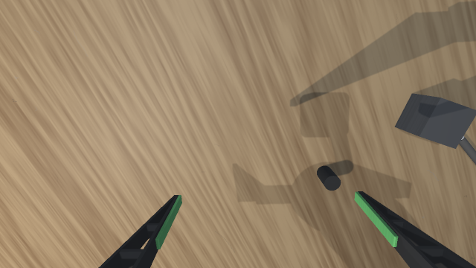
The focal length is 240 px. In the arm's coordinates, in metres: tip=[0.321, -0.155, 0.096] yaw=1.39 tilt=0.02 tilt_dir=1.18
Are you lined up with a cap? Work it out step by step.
Cap: pixel (328, 178)
Going straight down, the gripper lands at: (256, 140)
Gap right in the picture ~ 0.070 m
Gap up in the picture ~ -0.034 m
Picture right, in the arm's axes = (cos(yaw), sin(yaw)) = (cos(1.39), sin(1.39)) = (0.180, 0.984)
Picture up, in the arm's axes = (-sin(yaw), cos(yaw)) = (-0.984, 0.180)
Move = gap right * picture right + gap up * picture up = 0.070 * (0.180, 0.984) + (-0.034) * (-0.984, 0.180) = (0.046, 0.063) m
Target = tip + move = (0.321, -0.155) + (0.046, 0.063) = (0.367, -0.092) m
Distance to move = sqrt(0.046**2 + 0.063**2) = 0.078 m
Lined up (within 0.02 m)? 0.078 >= 0.02, so no
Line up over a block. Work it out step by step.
Block: pixel (436, 119)
Going straight down, the gripper lands at: (256, 140)
Gap right in the picture ~ 0.157 m
Gap up in the picture ~ 0.025 m
Picture right, in the arm's axes = (cos(yaw), sin(yaw)) = (cos(1.39), sin(1.39)) = (0.180, 0.984)
Picture up, in the arm's axes = (-sin(yaw), cos(yaw)) = (-0.984, 0.180)
Move = gap right * picture right + gap up * picture up = 0.157 * (0.180, 0.984) + 0.025 * (-0.984, 0.180) = (0.004, 0.159) m
Target = tip + move = (0.321, -0.155) + (0.004, 0.159) = (0.325, 0.004) m
Distance to move = sqrt(0.004**2 + 0.159**2) = 0.159 m
Lined up before moving (within 0.02 m)? 0.159 >= 0.02, so no
